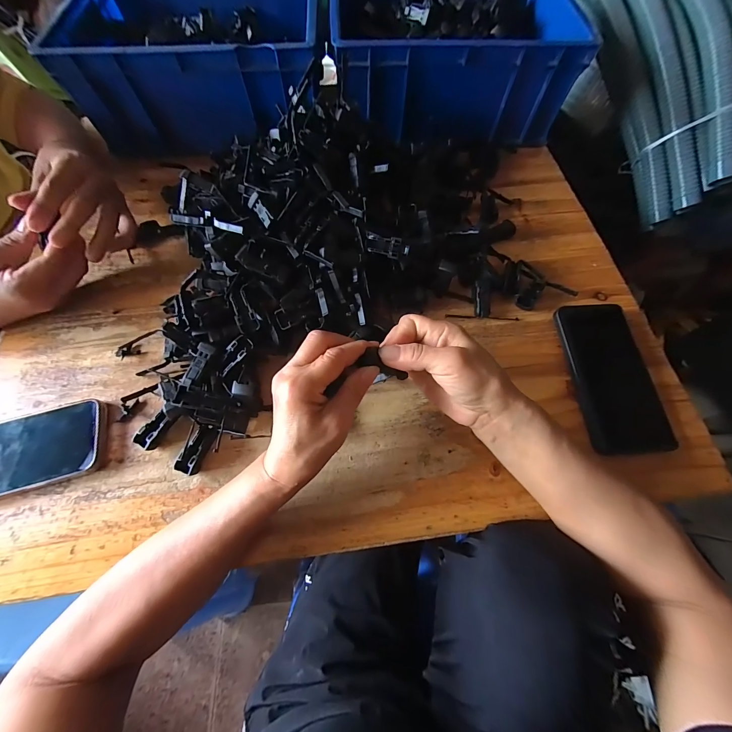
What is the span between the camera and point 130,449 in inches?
11.94

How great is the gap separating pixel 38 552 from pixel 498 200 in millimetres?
635

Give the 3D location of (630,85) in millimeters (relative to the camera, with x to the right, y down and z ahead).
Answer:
(430, -456, 506)

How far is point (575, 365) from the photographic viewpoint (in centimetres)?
33.2

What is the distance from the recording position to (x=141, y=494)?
0.287 meters

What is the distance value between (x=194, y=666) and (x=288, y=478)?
0.963 meters

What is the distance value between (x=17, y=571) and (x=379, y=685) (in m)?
0.355

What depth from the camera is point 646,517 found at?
0.230 meters

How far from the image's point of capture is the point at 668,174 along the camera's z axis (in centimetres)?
48.9

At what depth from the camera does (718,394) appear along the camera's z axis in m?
0.889

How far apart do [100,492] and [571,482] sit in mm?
405

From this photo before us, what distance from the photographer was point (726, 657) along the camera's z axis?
0.194 meters

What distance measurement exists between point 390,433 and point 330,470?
0.069m

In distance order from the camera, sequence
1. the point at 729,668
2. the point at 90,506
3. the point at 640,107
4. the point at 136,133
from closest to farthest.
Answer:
the point at 729,668
the point at 90,506
the point at 136,133
the point at 640,107

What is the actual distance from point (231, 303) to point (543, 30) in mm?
618

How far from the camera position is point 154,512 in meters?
0.281

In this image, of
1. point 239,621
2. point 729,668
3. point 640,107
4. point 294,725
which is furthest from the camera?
point 239,621

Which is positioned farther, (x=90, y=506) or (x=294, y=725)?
(x=294, y=725)

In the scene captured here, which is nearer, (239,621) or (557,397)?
(557,397)

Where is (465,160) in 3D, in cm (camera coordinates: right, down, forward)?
(15.0, -31.2, 47.1)

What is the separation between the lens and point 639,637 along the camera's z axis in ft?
0.725

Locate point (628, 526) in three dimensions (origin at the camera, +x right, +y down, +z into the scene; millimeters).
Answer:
(196, 120, 232)
